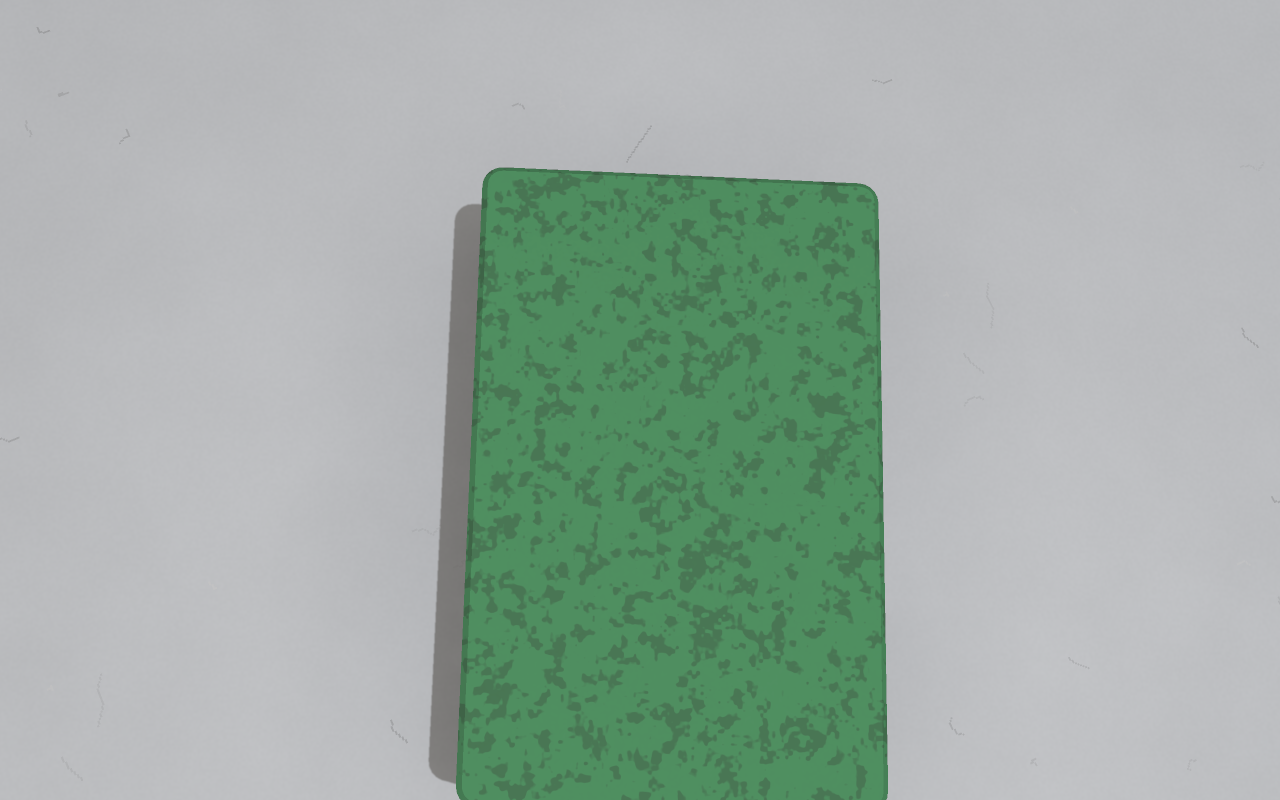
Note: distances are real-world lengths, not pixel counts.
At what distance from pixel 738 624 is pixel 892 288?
0.082m

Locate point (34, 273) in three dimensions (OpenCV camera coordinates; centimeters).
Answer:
(-11.5, -2.4, 25.5)

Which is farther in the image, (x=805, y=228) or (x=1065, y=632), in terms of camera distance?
(x=1065, y=632)

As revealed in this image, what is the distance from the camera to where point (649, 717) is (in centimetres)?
21.7

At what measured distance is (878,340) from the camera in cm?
23.3

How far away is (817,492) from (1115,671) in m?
0.076

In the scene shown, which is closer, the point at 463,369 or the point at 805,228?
the point at 805,228

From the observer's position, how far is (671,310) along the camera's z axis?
0.757 feet

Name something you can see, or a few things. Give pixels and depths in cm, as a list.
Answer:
- sponge (675,492): 22.5 cm

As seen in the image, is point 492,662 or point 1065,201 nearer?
point 492,662

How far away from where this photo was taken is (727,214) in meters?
0.235

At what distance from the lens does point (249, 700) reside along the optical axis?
0.796 feet

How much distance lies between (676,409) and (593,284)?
1.02 inches

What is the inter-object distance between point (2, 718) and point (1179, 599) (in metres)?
0.219

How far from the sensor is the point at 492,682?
0.710 ft

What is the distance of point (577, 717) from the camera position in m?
0.216

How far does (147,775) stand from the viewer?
0.239 meters

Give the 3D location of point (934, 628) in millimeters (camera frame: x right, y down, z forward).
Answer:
(56, 43, 254)
